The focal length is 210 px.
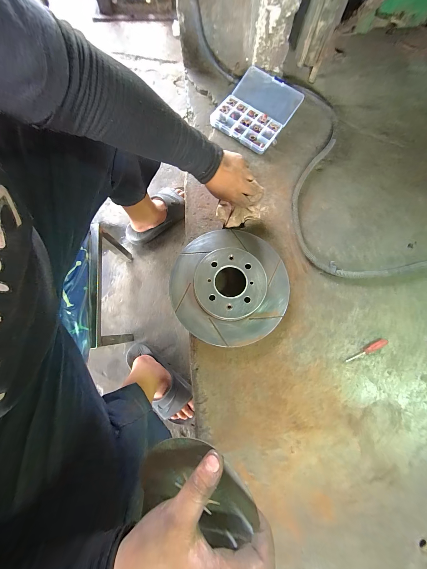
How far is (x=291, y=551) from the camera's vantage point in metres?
0.37

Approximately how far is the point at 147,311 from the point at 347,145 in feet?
2.46

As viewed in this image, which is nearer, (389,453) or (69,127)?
(69,127)

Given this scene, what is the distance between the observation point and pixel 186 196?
1.793ft

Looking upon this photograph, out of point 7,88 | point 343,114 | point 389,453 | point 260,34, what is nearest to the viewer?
point 7,88

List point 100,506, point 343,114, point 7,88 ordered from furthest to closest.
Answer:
point 343,114
point 100,506
point 7,88

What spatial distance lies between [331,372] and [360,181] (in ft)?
1.57

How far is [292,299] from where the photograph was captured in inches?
18.34

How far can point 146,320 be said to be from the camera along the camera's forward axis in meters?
0.68

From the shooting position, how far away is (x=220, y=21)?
53.3 cm

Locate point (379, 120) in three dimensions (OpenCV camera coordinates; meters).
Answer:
(0.450, -0.444, 0.567)

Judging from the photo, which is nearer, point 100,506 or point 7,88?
point 7,88

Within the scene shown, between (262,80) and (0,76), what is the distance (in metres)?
0.66

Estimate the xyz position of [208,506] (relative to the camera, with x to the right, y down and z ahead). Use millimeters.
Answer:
(-4, 205, 193)

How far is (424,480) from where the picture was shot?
15.37 inches

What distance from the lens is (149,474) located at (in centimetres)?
20.9

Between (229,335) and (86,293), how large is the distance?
338 millimetres

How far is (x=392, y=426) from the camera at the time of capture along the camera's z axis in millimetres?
410

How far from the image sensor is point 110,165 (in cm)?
38.6

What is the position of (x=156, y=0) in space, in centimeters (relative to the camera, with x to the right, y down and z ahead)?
(-26.5, -133.3, 98.0)

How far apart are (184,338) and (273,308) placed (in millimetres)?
328

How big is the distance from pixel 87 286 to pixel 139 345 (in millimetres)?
252

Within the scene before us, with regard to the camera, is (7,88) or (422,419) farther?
(422,419)
